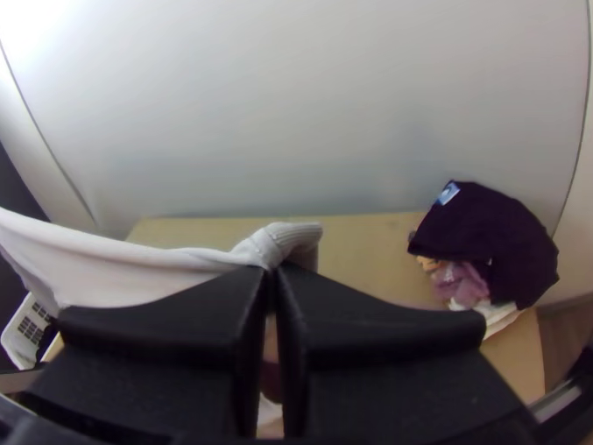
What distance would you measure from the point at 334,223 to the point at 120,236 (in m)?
1.005

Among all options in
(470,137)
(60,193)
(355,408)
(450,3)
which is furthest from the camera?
(60,193)

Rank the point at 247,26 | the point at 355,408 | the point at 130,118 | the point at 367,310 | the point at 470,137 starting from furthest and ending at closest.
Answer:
the point at 130,118 → the point at 470,137 → the point at 247,26 → the point at 367,310 → the point at 355,408

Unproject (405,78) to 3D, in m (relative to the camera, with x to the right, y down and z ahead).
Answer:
(0.240, -0.301, 0.563)

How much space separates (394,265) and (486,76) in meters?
0.471

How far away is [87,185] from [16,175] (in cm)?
75.5

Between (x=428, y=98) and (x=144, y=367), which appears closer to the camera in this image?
(x=144, y=367)

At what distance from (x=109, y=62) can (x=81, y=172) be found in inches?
21.87

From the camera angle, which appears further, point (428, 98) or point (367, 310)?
point (428, 98)

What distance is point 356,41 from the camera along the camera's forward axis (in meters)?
0.531

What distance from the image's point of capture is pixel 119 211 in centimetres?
108.9

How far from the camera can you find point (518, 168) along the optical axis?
0.635 metres

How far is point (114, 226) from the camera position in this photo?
1.180 m

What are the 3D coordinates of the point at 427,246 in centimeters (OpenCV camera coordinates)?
(22.3, 4.5, 47.8)

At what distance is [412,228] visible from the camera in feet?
2.266

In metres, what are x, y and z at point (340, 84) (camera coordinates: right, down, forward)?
(0.100, -0.298, 0.604)

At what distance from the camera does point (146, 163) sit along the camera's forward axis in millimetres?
877

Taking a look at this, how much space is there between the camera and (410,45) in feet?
1.679

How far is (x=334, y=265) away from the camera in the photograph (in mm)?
679

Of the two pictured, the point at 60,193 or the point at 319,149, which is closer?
the point at 319,149

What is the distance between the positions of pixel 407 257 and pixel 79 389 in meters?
0.668

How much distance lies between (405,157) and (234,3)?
0.537 meters

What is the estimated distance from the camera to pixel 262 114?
2.263 ft
